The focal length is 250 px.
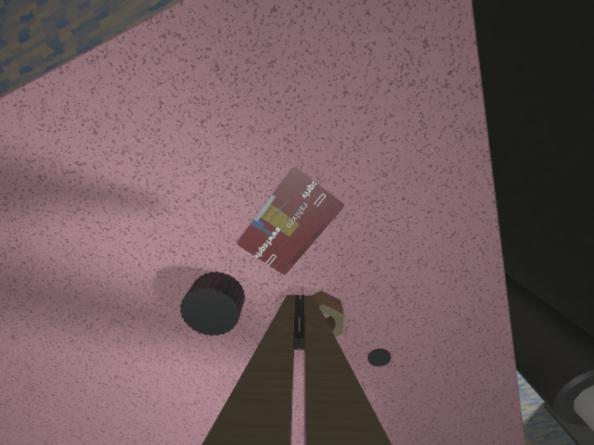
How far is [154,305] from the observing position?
0.251 m

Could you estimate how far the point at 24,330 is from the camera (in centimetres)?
26.6

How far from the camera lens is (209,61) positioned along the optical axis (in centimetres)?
17.6

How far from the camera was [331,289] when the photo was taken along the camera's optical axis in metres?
0.242

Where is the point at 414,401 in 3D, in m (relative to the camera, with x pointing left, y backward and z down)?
(-0.137, -0.295, 0.209)

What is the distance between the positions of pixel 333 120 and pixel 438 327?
227mm

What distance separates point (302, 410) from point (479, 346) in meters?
0.211

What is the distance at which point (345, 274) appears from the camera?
0.235 m

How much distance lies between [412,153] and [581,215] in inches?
23.20

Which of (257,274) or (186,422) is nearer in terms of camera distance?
(257,274)

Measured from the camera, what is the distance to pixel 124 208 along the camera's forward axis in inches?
8.48

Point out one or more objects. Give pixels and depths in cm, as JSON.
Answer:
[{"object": "coin", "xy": [379, 357], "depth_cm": 26.9}, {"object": "nut", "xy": [332, 309], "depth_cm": 22.5}, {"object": "cap", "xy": [213, 304], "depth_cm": 21.8}, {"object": "card", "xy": [290, 222], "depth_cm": 21.7}]

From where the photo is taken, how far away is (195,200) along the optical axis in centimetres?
21.2

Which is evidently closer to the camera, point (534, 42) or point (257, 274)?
point (257, 274)

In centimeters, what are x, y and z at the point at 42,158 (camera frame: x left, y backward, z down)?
(20.3, -20.1, -5.1)

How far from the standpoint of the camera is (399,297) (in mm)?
243

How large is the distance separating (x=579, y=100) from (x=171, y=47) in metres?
0.651

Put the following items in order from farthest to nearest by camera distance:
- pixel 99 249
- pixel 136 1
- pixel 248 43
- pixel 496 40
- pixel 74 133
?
pixel 136 1 > pixel 496 40 > pixel 99 249 > pixel 74 133 > pixel 248 43
